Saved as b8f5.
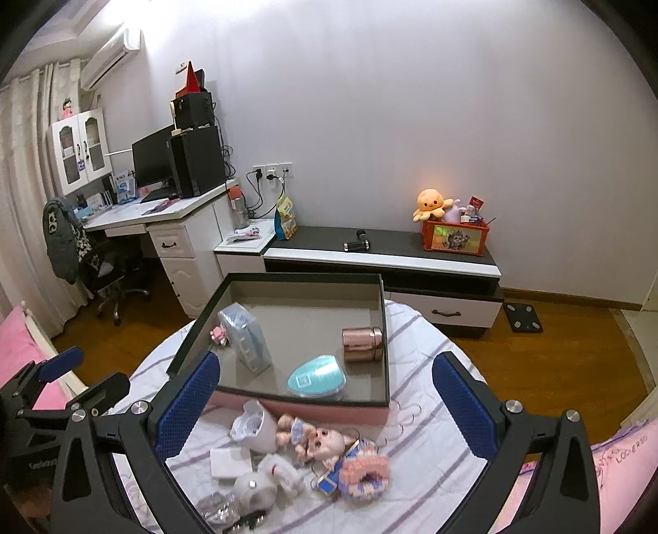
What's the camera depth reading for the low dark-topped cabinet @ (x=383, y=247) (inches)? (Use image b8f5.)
49.3 in
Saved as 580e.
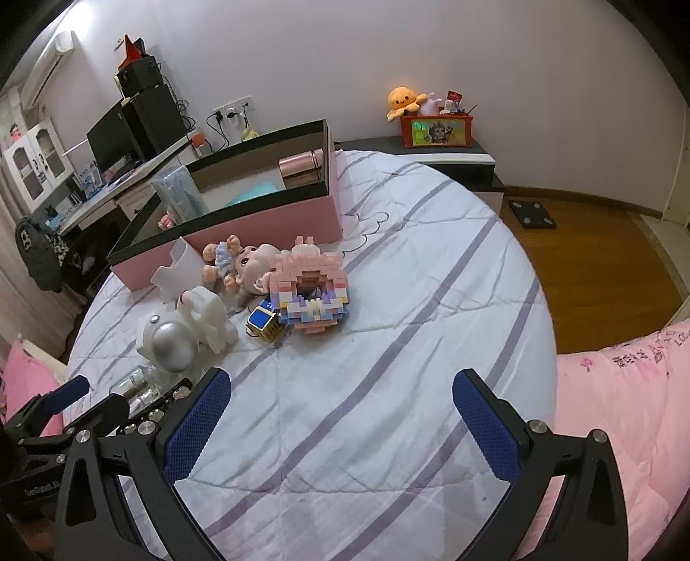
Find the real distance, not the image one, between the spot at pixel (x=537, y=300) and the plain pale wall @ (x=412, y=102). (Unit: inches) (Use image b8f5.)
60.4 in
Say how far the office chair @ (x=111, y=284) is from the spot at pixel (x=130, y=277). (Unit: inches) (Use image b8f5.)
8.4 in
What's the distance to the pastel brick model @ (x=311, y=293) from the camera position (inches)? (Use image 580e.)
6.8 in
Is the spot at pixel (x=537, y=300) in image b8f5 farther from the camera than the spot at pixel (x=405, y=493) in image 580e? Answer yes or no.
yes
